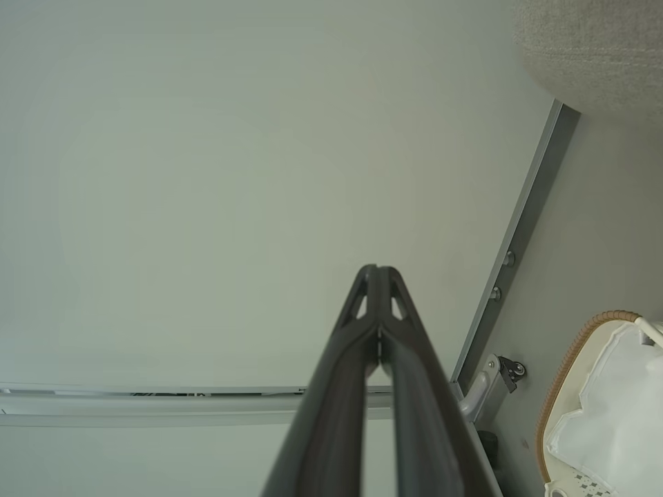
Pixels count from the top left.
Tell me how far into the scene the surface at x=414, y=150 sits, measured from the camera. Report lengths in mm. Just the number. 608
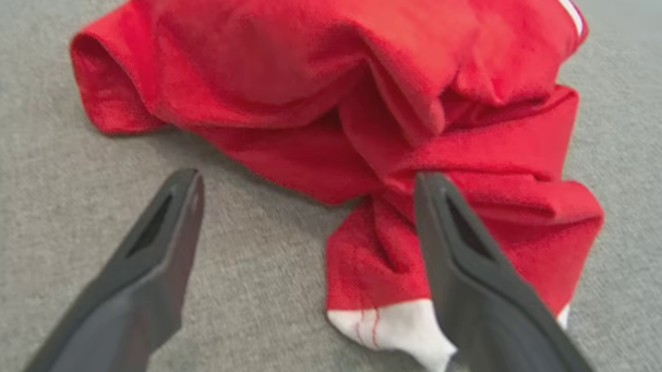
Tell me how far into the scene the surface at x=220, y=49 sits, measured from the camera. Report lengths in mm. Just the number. 157
